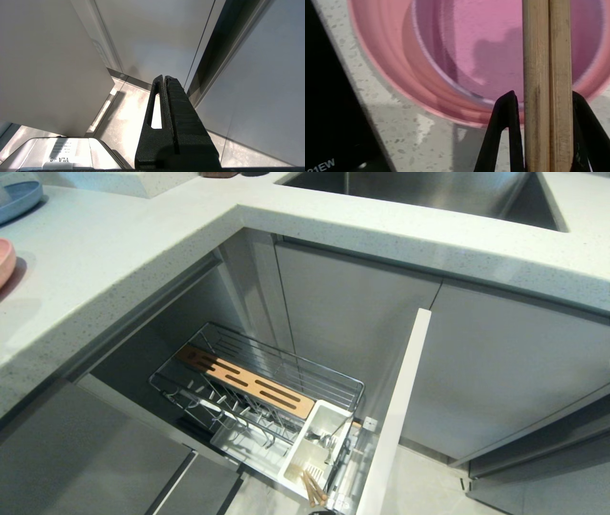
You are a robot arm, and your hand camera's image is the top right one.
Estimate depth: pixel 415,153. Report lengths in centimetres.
21.5cm

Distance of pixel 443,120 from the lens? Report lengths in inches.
8.7in

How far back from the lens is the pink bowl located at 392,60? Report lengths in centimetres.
22.2cm

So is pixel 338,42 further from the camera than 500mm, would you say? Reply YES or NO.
NO

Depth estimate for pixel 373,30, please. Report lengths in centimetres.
22.4cm

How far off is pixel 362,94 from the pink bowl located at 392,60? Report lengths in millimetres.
33mm

